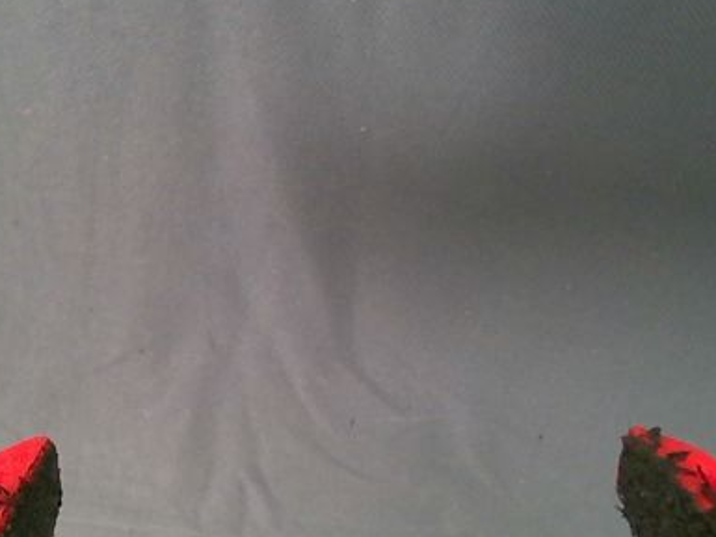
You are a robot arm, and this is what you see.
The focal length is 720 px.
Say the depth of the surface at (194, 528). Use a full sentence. The depth of the surface at (194, 528) is 27.6 centimeters.
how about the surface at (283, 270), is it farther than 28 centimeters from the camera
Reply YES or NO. NO
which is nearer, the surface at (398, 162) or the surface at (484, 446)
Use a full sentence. From the camera's viewpoint, the closer of the surface at (398, 162) and the surface at (484, 446) is the surface at (398, 162).
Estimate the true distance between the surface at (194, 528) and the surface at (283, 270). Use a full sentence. The direct distance between the surface at (194, 528) and the surface at (283, 270) works out to 13.4 centimeters.
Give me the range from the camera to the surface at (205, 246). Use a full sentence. The depth of the surface at (205, 246) is 19.5 centimeters.
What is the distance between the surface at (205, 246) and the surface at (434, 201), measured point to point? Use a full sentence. The real-world distance between the surface at (205, 246) and the surface at (434, 201) is approximately 6.3 centimeters.
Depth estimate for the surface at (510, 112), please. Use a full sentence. The surface at (510, 112) sits 17.4 centimeters from the camera.
